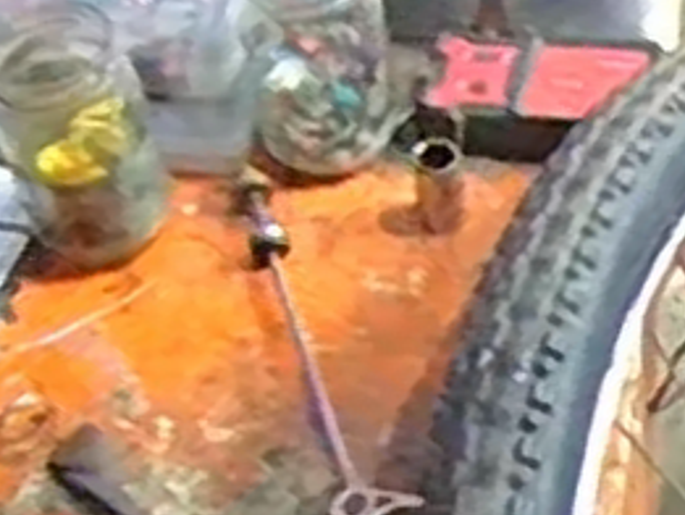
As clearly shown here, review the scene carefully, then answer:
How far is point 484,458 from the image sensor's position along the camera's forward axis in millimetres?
547

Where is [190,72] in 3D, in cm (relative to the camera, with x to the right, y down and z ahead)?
(-6.8, -8.4, 76.7)

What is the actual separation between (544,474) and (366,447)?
0.437ft

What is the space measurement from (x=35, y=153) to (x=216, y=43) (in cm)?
9.9

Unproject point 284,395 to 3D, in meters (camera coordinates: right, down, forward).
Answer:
(-0.023, 0.055, 0.688)

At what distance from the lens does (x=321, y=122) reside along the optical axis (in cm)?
75.1

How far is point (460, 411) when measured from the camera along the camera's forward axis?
0.560 meters

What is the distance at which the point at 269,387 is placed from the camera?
2.267 feet

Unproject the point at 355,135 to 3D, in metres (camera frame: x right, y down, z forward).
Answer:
(0.006, -0.054, 0.753)

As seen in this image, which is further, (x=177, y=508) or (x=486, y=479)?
(x=177, y=508)

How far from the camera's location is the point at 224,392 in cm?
69.3

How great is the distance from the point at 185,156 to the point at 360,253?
0.340 feet

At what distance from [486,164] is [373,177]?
51 mm

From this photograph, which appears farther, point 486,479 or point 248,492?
point 248,492

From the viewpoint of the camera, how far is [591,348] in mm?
574

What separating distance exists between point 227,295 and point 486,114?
14.2cm

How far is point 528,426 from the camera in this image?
551 mm

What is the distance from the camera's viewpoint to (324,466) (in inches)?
26.29

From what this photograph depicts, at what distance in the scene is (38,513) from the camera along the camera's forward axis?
26.11 inches

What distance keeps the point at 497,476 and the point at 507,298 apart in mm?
67
